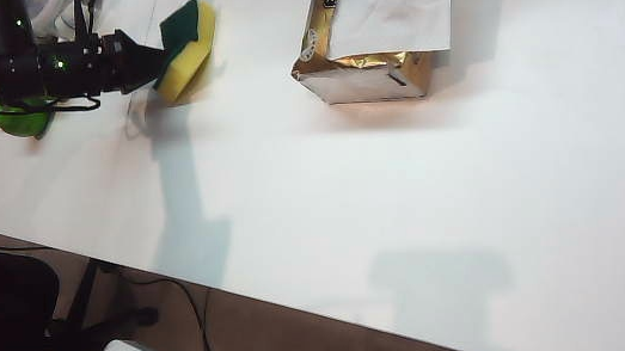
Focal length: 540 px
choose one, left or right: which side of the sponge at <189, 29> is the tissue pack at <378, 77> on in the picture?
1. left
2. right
2.
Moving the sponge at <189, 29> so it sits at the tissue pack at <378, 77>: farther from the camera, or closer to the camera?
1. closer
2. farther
1.
